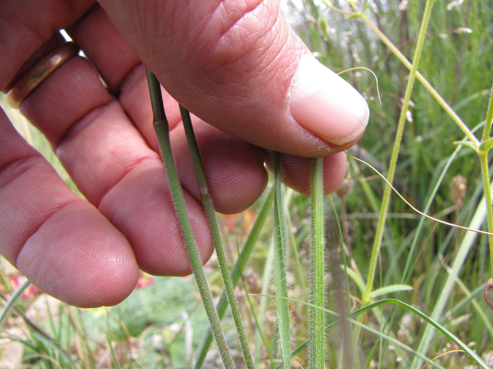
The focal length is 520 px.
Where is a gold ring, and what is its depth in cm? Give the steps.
Pixel: (40, 73)
Endpoints: (8, 102), (73, 43)
Size in pixels = √((73 − 8)² + (102 − 43)²) = 88 px
Physical size ≈ 2.1 cm
Distance = focal length × physical size / size in pixels = 520 × 2.1 / 88 = 12.4 cm
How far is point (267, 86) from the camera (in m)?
0.088
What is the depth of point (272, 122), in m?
0.091
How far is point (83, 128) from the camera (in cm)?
12.7
